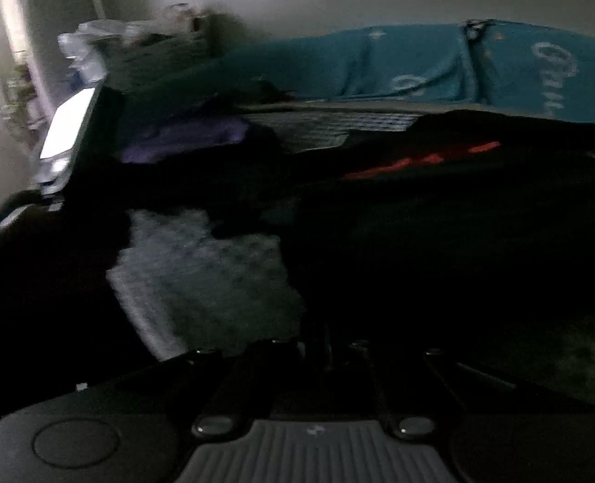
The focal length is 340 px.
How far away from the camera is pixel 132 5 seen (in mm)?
1110

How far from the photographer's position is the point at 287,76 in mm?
786

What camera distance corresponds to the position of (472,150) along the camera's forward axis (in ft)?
1.333

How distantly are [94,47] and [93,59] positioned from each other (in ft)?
0.144

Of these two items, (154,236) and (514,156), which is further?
(154,236)

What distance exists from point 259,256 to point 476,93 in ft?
1.592

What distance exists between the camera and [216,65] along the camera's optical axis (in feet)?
2.966

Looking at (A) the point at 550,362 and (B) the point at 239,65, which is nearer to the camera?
(A) the point at 550,362

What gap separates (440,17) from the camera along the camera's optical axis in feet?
1.868

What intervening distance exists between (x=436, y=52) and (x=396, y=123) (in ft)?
0.587

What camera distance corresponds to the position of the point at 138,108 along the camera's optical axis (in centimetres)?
76.1

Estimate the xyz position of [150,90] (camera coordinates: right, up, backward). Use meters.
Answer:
(-0.388, 0.393, -0.773)

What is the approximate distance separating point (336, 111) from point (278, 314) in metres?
0.534

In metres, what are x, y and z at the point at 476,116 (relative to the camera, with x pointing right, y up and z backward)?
(0.276, 0.195, -0.453)

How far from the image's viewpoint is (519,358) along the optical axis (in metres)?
0.183

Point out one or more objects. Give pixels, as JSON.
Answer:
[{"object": "black garment", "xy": [451, 211]}, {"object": "lit screen", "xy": [70, 124]}]

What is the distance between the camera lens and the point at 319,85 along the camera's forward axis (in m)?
0.738
